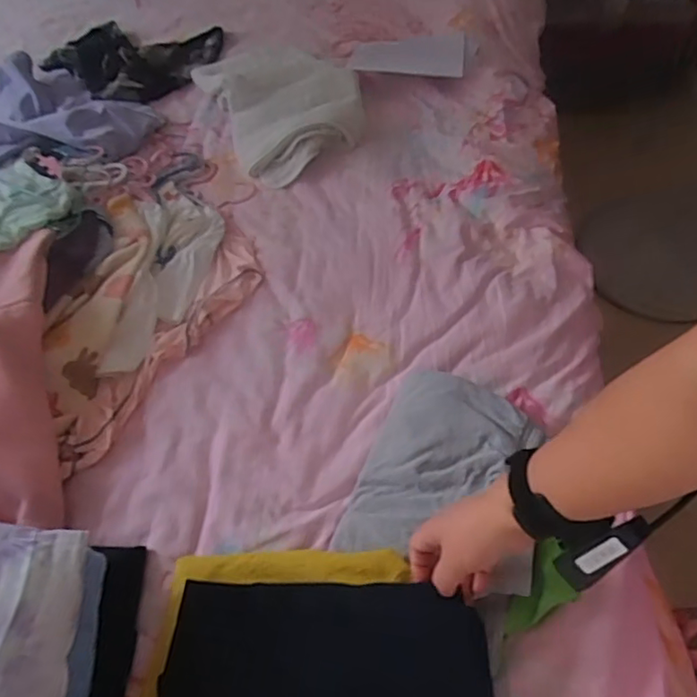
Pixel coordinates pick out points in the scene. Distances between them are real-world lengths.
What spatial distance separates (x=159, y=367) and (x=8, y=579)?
325mm

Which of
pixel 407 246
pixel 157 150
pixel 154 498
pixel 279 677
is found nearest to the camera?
pixel 279 677

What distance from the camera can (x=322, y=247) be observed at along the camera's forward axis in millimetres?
873

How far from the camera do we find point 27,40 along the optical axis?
3.934 ft

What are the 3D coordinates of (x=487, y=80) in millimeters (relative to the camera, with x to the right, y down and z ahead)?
(242, -466, 1024)

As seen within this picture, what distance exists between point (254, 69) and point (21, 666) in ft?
3.151

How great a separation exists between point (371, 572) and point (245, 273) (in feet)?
1.489

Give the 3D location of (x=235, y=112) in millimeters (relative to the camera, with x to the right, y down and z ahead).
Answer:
(-195, -406, 1012)

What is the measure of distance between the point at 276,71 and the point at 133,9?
42.6cm

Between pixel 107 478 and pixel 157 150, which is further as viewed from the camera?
pixel 157 150

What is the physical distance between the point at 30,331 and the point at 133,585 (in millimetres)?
326

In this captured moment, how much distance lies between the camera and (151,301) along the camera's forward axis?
2.578ft

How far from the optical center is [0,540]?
19.96 inches

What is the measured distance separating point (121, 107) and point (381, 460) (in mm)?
758

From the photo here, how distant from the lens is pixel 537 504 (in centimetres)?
43.0

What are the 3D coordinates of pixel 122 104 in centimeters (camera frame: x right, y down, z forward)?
(-39.0, -42.1, 101.7)

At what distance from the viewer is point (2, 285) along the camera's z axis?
2.458 feet

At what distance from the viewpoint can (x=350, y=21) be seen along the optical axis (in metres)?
1.189

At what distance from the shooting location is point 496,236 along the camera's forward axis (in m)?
0.867

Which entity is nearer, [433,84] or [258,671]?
[258,671]

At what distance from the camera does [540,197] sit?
2.980 ft

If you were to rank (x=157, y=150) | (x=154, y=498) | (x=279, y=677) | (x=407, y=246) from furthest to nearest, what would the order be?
(x=157, y=150) > (x=407, y=246) > (x=154, y=498) > (x=279, y=677)

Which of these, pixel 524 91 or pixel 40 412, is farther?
pixel 524 91
